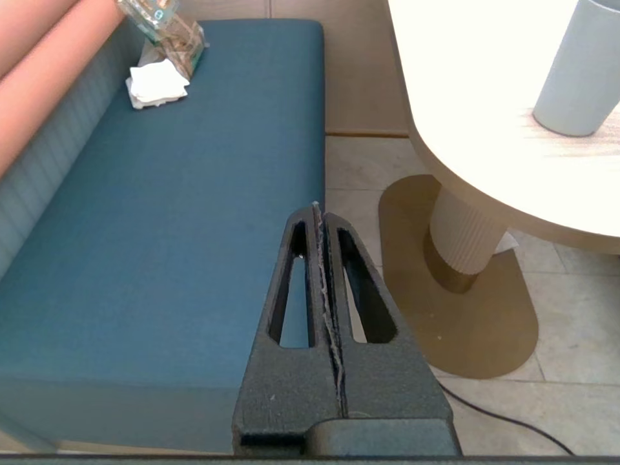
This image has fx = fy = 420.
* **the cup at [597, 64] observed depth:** 38 cm
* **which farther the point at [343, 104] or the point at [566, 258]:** the point at [343, 104]
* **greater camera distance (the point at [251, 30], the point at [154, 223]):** the point at [251, 30]
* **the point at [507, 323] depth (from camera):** 111 cm
